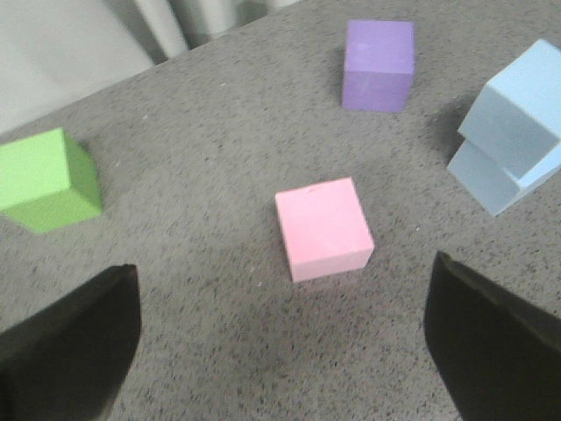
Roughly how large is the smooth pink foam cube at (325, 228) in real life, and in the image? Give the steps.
Real size ≈ 7.4 cm
Edges: (316, 185), (335, 272)
Size in pixels = √((335 - 316)² + (272 - 185)²) = 89 px
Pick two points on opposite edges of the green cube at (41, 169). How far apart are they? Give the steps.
Real size ≈ 8.3 cm
Edges: (31, 136), (59, 226)
Size in pixels = √((59 - 31)² + (226 - 136)²) = 94 px
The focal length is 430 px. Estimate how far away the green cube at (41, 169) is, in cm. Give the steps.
Depth = focal length × real size / size in pixels = 430 × 8.3 / 94 = 38.0 cm
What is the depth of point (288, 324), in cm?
35.0
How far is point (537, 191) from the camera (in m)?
0.386
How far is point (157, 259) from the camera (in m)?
0.380
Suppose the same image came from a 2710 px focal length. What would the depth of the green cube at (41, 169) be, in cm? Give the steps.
Depth = focal length × real size / size in pixels = 2710 × 8.3 / 94 = 239.3 cm
